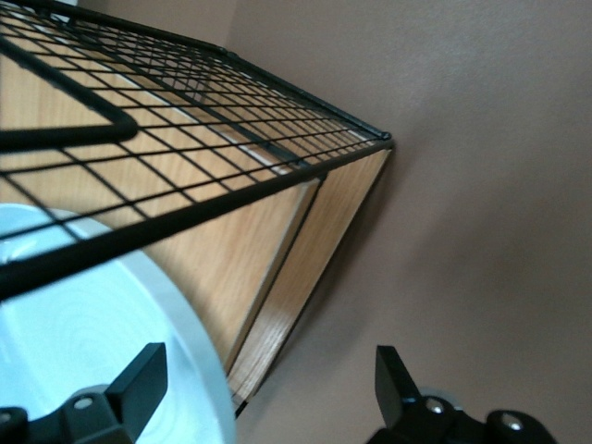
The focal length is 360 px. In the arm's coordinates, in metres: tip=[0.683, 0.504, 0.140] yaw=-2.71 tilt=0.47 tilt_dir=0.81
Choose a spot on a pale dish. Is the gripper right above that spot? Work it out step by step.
Pale dish: at (74, 351)
Going straight down, the gripper lands at: (360, 251)
Gap right in the picture ≈ -0.119 m
Gap up in the picture ≈ -0.021 m
Picture right, in the arm's axes = (cos(yaw), sin(yaw)) = (cos(-2.71), sin(-2.71)) = (-0.908, -0.418)
Picture up, in the arm's axes = (-sin(yaw), cos(yaw)) = (0.418, -0.908)
Move = gap right × picture right + gap up × picture up = -0.119 × (-0.908, -0.418) + (-0.021) × (0.418, -0.908) = (0.099, 0.069) m
New position = tip + move = (0.683, 0.504) + (0.099, 0.069) = (0.782, 0.573) m
Length of the move = √(0.099² + 0.069²) = 0.121 m
Lined up (within 0.02 m)? 0.121 ≥ 0.02, so no
